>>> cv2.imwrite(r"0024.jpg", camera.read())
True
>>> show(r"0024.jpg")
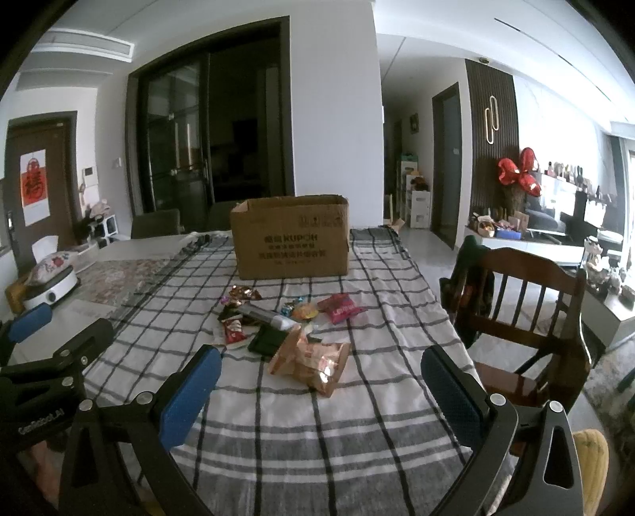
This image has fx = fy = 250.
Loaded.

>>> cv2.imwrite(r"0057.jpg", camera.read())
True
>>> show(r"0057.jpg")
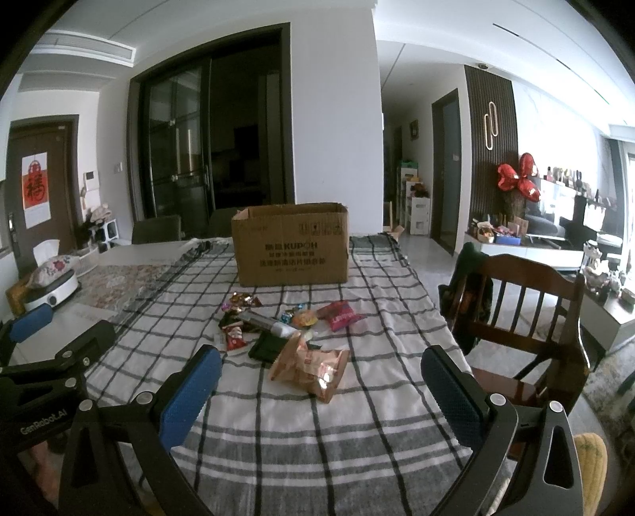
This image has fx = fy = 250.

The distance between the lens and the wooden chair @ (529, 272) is 42.5 cm.
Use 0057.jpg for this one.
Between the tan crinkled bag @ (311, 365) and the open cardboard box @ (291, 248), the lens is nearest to the tan crinkled bag.
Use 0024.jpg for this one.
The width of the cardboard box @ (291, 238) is 23.1 cm.
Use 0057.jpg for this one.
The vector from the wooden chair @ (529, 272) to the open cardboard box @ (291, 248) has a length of 55.6 cm.
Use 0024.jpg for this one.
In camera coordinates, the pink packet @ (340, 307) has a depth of 36.5 cm.
